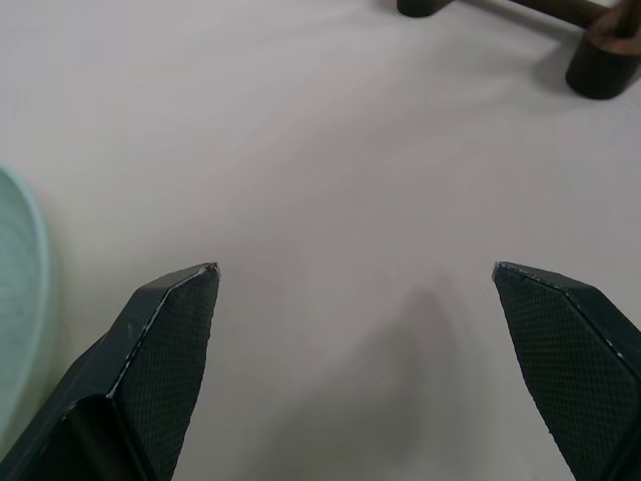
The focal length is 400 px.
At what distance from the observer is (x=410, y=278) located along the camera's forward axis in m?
0.127

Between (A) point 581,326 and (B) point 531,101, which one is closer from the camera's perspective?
(A) point 581,326

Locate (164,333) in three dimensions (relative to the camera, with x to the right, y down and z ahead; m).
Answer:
(-0.028, 0.016, 0.070)

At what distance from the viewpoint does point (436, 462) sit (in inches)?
3.69

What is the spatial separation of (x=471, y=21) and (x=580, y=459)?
197 millimetres

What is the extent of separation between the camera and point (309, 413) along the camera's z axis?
0.347ft

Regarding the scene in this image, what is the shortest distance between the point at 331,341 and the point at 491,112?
117 millimetres

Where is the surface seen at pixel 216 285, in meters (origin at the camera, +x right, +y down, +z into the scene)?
(-0.026, 0.011, 0.100)

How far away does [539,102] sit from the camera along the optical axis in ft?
0.539

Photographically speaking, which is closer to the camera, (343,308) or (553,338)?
(553,338)

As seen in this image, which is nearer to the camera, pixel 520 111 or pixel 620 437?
pixel 620 437

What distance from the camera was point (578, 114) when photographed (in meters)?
0.160

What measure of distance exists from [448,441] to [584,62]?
0.516 ft

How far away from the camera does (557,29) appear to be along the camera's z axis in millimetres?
185

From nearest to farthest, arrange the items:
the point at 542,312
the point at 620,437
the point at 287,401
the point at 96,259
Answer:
the point at 620,437
the point at 542,312
the point at 287,401
the point at 96,259

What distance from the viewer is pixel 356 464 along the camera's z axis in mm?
97

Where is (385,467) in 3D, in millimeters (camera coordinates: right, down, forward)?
(16, 56, 96)

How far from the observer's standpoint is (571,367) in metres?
0.071

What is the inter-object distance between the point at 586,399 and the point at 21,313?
155mm

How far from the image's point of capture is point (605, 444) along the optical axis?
0.063 meters

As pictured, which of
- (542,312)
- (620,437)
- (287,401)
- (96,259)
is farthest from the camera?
(96,259)

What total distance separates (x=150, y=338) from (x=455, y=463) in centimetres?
7.5

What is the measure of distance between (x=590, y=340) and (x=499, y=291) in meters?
0.032
